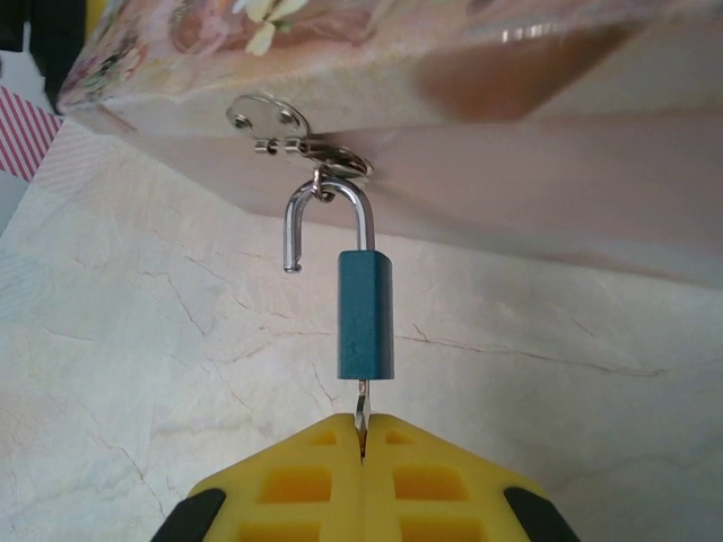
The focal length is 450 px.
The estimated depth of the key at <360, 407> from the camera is 88 millimeters.
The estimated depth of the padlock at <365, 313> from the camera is 83 millimeters.
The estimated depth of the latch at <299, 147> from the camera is 96 millimeters.
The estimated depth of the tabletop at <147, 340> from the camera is 233 millimeters.
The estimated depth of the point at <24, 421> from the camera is 285 millimeters.
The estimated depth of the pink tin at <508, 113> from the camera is 64 millimeters.
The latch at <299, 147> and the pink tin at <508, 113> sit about 47 millimeters from each other.
